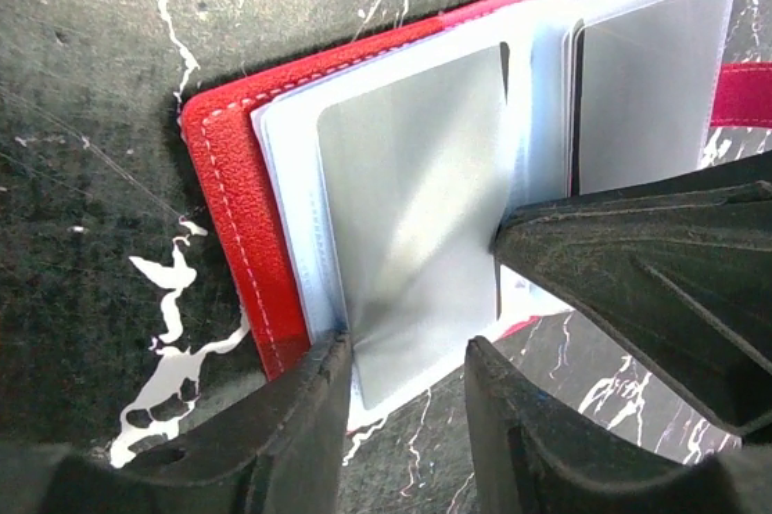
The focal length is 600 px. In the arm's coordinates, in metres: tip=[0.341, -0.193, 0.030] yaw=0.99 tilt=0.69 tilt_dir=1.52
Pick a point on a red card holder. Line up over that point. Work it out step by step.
Red card holder: at (215, 117)
Going straight down, the gripper lands at: (390, 332)
Error right in the picture ≈ -0.035 m
Error up in the picture ≈ 0.062 m
Picture right, in the arm's axes = (cos(yaw), sin(yaw)) = (cos(0.99), sin(0.99)) = (0.549, 0.836)
Picture up, in the arm's axes = (-sin(yaw), cos(yaw)) = (-0.836, 0.549)
Move = error right × picture right + error up × picture up = -0.035 × (0.549, 0.836) + 0.062 × (-0.836, 0.549) = (-0.071, 0.005) m
Target = tip + move = (0.341, -0.193) + (-0.071, 0.005) = (0.270, -0.188) m
Length of the move = √((-0.071)² + 0.005²) = 0.071 m
Lined up already (within 0.02 m)? 0.071 ≥ 0.02, so no
